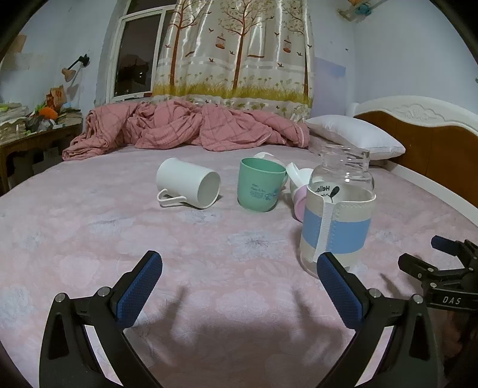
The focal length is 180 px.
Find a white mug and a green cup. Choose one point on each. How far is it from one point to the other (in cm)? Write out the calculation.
White mug: pixel (191, 184), depth ~ 30.4 cm
Green cup: pixel (263, 178), depth ~ 31.4 cm
Offset in the image plane ~ 12.2 cm
Depth offset = 31.4 - 30.4 = 1.0 cm
Total distance = sqrt(offset in the image plane**2 + depth offset**2) = sqrt(12.2**2 + 1.0**2) = 12.2 cm
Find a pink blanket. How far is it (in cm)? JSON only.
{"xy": [165, 126], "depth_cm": 86.8}
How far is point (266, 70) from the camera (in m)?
1.04
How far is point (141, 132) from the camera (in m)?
0.90
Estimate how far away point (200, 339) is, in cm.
10.8
